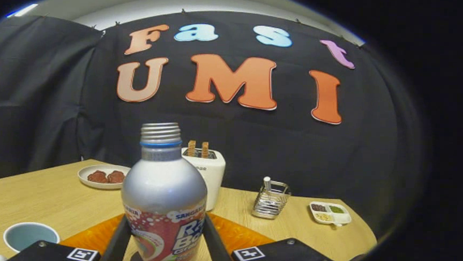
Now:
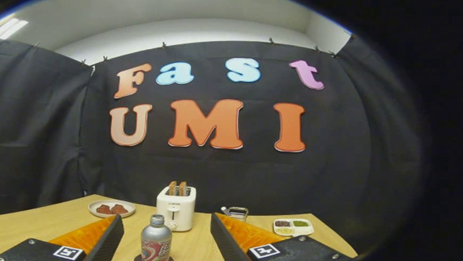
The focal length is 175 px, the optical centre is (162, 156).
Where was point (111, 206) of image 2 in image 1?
[108, 173]
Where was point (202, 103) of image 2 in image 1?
[229, 59]
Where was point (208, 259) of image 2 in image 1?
hidden
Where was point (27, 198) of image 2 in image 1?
[15, 167]
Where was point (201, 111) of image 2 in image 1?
[227, 66]
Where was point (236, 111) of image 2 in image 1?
[268, 70]
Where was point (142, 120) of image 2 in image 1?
[155, 73]
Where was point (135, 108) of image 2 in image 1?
[148, 62]
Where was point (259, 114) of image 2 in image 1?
[293, 77]
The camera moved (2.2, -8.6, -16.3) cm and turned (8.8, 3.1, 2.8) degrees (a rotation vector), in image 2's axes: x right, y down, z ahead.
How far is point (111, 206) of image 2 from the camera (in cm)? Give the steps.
Match in image 1: (108, 173)
Lens distortion: too large to triangulate
Depth ≈ 80.4 cm
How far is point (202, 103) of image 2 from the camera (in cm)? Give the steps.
Match in image 1: (229, 59)
Lens distortion: too large to triangulate
Depth ≈ 84.0 cm
